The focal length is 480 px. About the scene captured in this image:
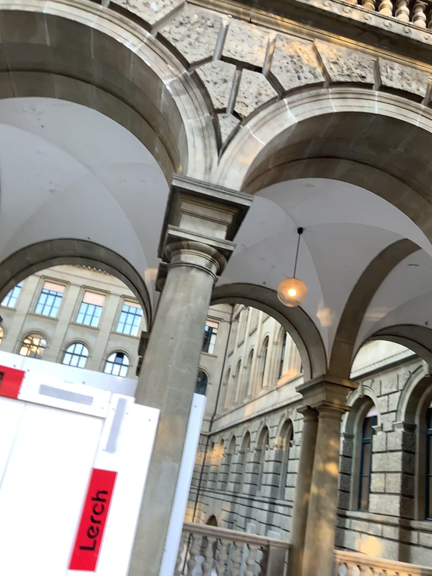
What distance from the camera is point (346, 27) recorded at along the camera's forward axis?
4.53 m

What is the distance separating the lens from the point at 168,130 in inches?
175

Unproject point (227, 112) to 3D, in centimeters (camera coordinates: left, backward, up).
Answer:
(-10, -393, 139)

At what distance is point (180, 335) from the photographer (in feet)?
10.5

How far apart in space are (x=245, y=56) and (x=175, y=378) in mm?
2813

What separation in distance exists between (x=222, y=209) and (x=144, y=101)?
1596 mm

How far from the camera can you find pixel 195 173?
12.0 ft

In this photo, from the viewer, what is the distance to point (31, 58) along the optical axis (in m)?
4.43

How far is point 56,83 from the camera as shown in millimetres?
4734

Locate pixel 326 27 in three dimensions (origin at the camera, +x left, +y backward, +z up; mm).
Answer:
(-1043, -4504, 2396)

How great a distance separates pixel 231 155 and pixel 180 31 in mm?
1246

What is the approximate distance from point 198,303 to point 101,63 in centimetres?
255

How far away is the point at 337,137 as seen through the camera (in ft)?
15.0

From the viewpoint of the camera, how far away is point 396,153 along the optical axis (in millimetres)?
4633

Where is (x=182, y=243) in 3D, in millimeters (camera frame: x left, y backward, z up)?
(238, -3455, 281)

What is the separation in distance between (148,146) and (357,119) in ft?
6.61

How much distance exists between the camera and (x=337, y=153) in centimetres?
482
